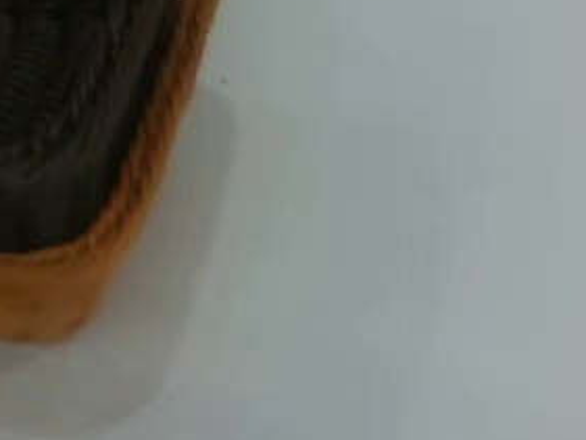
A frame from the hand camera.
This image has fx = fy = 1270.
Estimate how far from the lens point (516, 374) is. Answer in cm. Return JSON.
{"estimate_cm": 51.3}
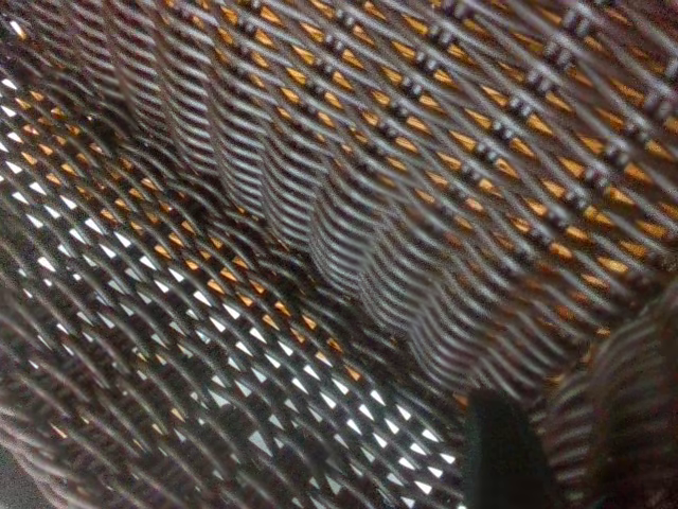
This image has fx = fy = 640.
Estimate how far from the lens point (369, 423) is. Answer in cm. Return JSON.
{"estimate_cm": 18.4}
